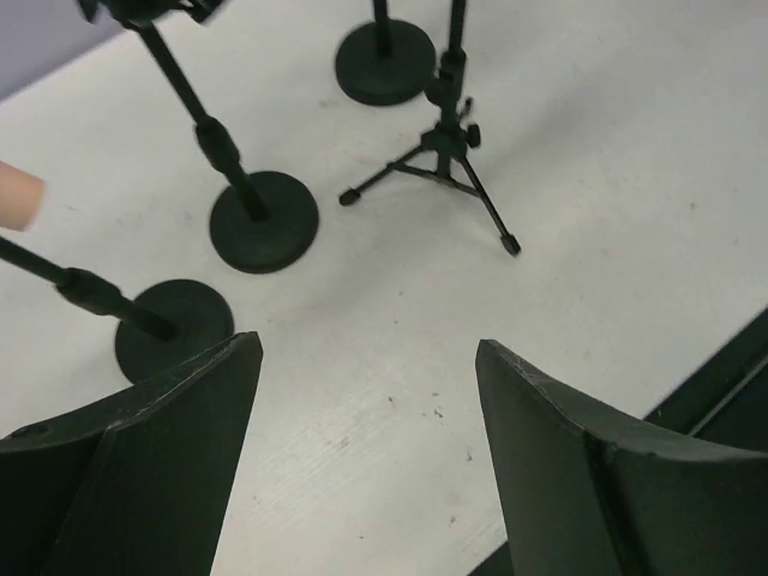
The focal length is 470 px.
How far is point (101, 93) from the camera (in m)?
0.546
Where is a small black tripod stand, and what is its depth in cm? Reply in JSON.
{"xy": [449, 138], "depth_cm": 39.3}
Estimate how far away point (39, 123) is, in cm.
53.7
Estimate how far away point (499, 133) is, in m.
0.493
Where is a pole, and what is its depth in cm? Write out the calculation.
Location: (84, 288)
Edges: (77, 304), (93, 273)
Size in pixels = √((93 - 77)² + (304 - 273)²) = 35 px
Actual size ≈ 2.3 cm
Depth = focal length · actual size / size in pixels = 470 · 2.3 / 35 = 30.9 cm
